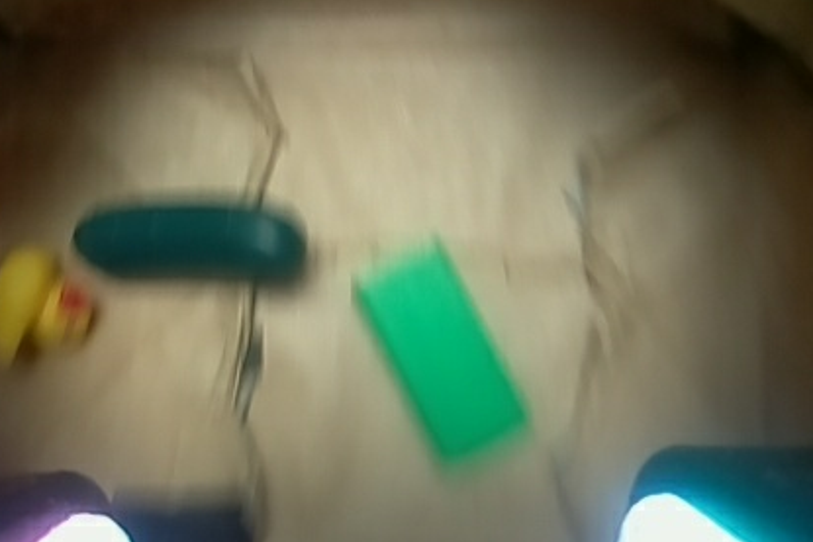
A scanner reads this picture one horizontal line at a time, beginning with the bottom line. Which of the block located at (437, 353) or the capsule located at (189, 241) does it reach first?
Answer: the block
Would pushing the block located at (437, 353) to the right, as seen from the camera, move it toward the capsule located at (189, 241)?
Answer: no
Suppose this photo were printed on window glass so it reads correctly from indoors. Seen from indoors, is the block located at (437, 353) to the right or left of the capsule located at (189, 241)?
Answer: right
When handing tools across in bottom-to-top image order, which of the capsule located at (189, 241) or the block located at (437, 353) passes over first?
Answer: the block
